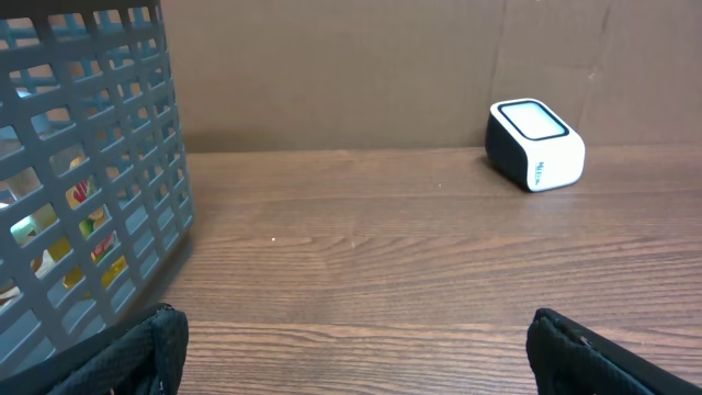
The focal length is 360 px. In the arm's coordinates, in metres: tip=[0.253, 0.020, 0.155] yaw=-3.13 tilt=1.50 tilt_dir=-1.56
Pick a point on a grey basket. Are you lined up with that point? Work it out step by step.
Grey basket: pixel (99, 38)
Going straight down, the gripper lands: below the picture
Offset right in the picture ≈ -0.163 m
Offset up in the picture ≈ 0.186 m
Picture right, in the arm's axes = (cos(yaw), sin(yaw)) = (cos(-3.13), sin(-3.13)) = (-1.000, -0.012)
Picture up, in the arm's axes = (-sin(yaw), cos(yaw)) = (0.012, -1.000)
Move = offset right × picture right + offset up × picture up = -0.163 × (-1.000, -0.012) + 0.186 × (0.012, -1.000) = (0.165, -0.184) m
Goal = tip + move = (0.253, 0.020) + (0.165, -0.184) = (0.418, -0.164) m
Length of the move = √(0.165² + (-0.184)²) = 0.247 m
Lined up (within 0.02 m)? 0.247 ≥ 0.02, so no
